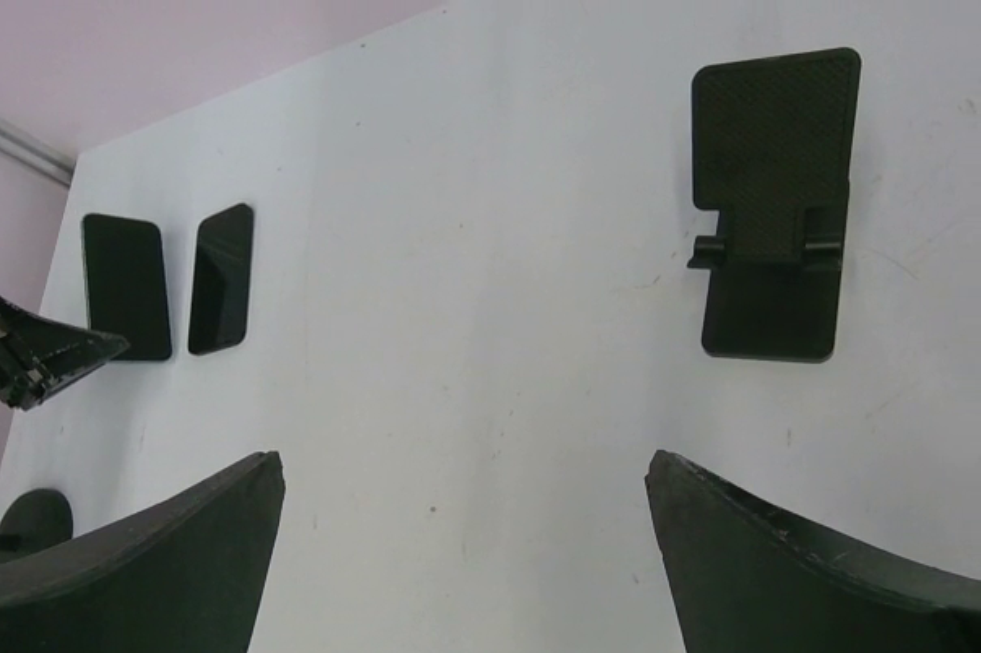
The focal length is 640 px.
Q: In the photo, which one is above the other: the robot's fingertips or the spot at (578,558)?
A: the robot's fingertips
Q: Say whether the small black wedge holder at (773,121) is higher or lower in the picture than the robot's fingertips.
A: higher
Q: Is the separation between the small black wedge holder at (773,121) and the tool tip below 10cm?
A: no
